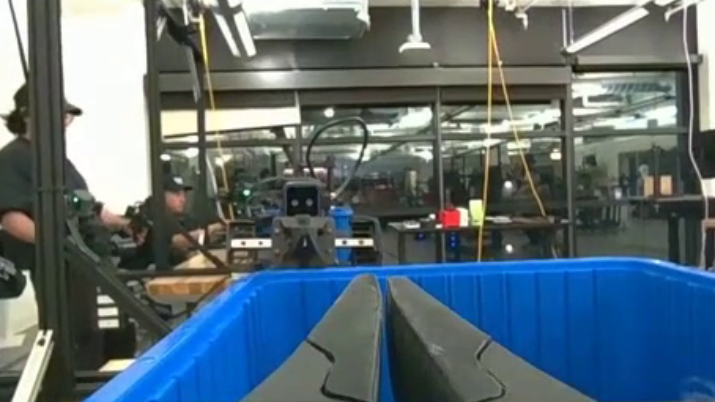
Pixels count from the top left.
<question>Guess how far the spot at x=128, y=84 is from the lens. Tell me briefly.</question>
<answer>Somewhere near 4.26 m.</answer>
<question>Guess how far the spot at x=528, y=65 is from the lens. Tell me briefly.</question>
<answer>5.42 m from the camera.</answer>
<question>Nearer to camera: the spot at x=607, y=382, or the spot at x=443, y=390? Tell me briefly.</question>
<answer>Looks like the spot at x=443, y=390.</answer>
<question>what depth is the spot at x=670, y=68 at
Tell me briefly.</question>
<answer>Roughly 5.40 m.</answer>
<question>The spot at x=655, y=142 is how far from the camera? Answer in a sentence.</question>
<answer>It's 5.33 m away.</answer>
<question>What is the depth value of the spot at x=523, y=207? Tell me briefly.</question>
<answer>5.27 m or so.</answer>
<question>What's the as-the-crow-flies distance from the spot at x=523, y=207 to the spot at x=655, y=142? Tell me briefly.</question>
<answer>Around 1.53 m, point to point.</answer>
